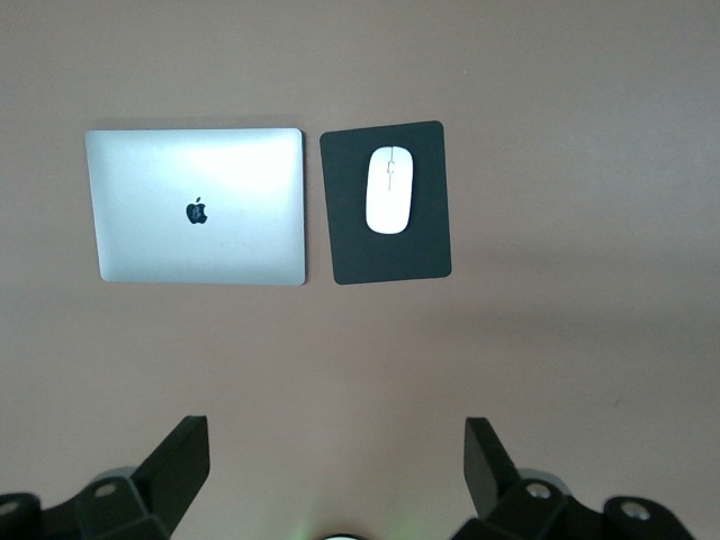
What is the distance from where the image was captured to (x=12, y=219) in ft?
2.076

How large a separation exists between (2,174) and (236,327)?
39.8 centimetres

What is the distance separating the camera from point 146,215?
0.612m

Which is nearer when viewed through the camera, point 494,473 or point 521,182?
point 494,473

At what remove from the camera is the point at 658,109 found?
1.796 ft

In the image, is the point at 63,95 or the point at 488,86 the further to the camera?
the point at 63,95

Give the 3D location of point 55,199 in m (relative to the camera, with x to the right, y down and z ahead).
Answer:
(-0.443, -0.108, 0.622)

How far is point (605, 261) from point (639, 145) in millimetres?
154

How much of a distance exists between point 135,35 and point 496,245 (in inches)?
21.97

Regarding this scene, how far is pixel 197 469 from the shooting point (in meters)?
0.143

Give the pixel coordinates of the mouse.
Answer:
(389, 190)

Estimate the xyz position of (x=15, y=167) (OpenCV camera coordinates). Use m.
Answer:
(-0.497, -0.154, 0.617)

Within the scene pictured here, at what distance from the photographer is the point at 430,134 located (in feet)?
1.873

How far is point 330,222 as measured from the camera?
23.67 inches

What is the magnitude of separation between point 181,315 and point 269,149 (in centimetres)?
27.7

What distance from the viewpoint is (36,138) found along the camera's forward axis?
60.7 cm

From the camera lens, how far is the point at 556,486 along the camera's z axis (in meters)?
0.107

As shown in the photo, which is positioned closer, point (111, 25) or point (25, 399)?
point (111, 25)
